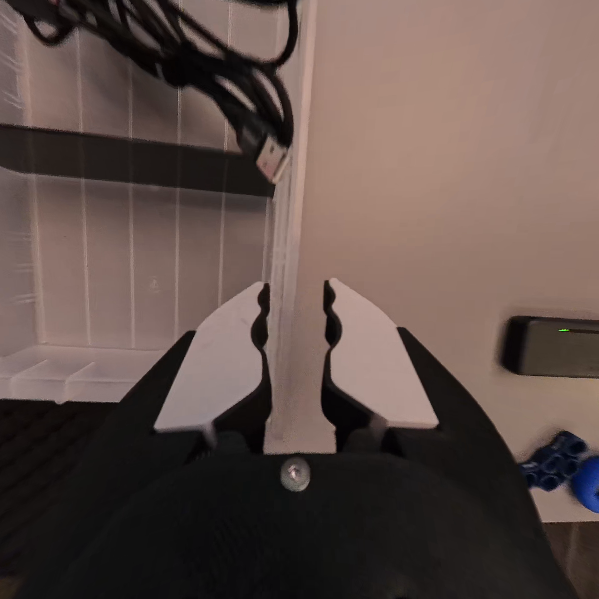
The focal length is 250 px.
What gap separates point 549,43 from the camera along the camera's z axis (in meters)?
0.200

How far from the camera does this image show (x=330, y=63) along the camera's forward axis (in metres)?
0.189

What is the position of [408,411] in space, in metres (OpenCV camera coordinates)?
(0.029, 0.029, 0.066)

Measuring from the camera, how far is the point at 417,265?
0.218 m

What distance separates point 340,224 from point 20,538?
0.370m

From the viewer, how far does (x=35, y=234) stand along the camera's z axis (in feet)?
0.631

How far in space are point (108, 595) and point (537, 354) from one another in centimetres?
32.8

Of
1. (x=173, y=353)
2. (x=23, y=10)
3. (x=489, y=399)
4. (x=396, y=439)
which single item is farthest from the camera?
(x=489, y=399)

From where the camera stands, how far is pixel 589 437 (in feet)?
0.908

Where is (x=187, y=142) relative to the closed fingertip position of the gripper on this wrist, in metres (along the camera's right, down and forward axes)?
(-0.084, -0.113, 0.045)

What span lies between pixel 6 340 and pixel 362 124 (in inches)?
12.47

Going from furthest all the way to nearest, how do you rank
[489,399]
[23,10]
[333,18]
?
[489,399], [333,18], [23,10]

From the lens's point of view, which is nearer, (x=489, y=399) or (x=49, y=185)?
(x=49, y=185)

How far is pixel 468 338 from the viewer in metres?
0.233

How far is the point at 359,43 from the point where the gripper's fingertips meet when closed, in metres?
0.195

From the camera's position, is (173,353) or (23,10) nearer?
(173,353)

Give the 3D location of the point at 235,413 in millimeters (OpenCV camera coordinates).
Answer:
(-17, 30, 67)

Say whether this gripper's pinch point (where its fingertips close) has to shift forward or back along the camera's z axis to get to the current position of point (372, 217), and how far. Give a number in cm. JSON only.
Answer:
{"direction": "forward", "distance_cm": 6.4}

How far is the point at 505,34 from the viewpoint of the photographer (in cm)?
19.6

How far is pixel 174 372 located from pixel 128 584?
0.047 meters

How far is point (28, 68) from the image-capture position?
175 millimetres

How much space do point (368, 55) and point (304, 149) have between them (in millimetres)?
86

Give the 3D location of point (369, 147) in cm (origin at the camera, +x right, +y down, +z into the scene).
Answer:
(5.6, -12.1, 20.0)

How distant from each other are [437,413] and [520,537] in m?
0.025

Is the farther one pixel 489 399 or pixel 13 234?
pixel 489 399

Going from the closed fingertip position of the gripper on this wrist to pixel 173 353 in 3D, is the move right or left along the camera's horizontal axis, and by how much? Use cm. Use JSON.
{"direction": "left", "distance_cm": 4.1}

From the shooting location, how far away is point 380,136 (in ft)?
0.656
